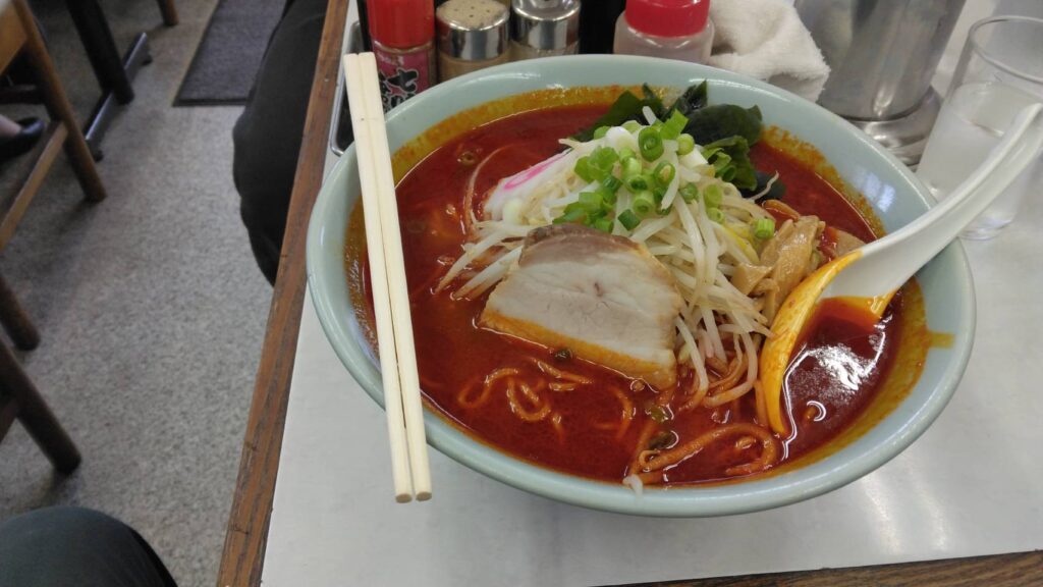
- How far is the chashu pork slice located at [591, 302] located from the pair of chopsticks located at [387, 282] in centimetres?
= 7.6
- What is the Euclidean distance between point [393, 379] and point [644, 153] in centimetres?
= 13.8
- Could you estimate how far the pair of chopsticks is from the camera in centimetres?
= 35.2
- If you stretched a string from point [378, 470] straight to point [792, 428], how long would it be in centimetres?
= 15.0
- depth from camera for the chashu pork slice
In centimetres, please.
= 38.1
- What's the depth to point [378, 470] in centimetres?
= 38.9
